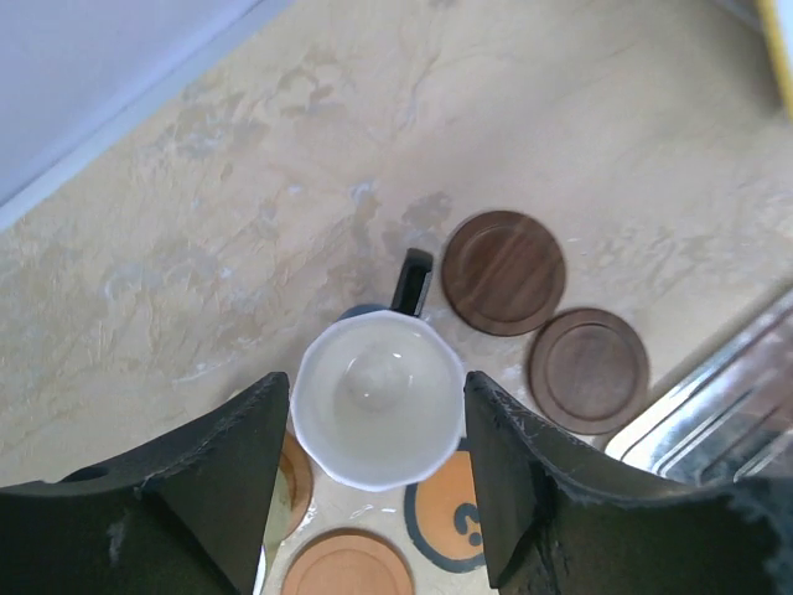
Q1. What depth does the camera see the bare orange-brown coaster at (348, 560) at? Answer in cm.
A1. 32.7cm or so.

Q2. What depth does the camera see the bare dark brown coaster at (502, 269) at? Answer in cm.
A2. 34.6cm.

Q3. I'd like to know the width of the bare dark brown coaster at (502, 269). Answer in cm.
A3. I'd say 8.9cm.

